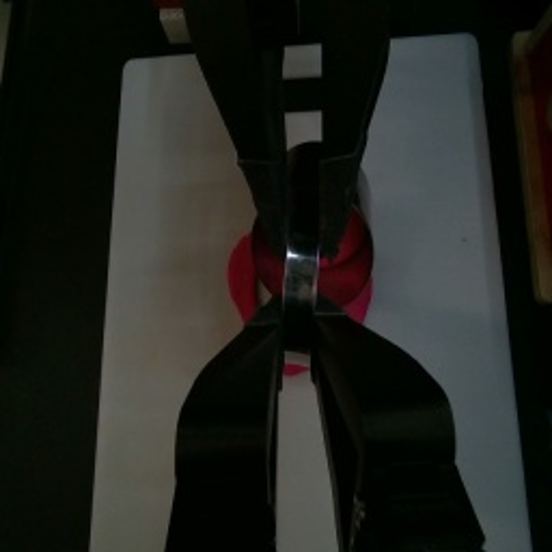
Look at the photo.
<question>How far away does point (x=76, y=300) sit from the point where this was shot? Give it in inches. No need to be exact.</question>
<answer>9</answer>
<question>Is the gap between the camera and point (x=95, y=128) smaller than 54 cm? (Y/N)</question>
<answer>Y</answer>
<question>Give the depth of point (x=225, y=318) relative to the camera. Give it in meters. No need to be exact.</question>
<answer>0.22</answer>
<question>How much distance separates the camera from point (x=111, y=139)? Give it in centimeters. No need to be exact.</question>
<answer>24</answer>
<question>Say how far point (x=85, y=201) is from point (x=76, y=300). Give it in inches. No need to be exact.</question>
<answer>2</answer>
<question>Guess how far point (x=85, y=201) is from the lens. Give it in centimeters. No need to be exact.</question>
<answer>23</answer>
